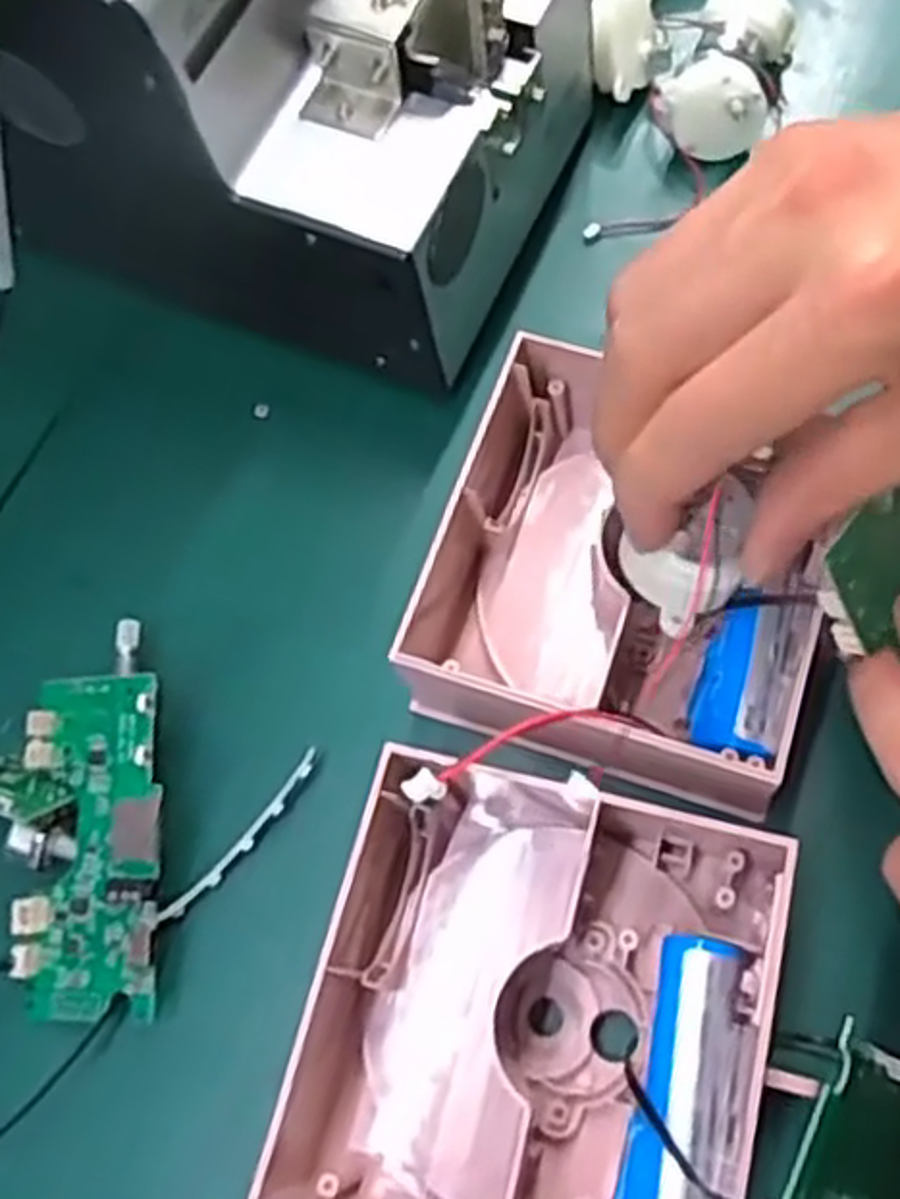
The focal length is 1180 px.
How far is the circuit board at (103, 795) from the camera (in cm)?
30.8
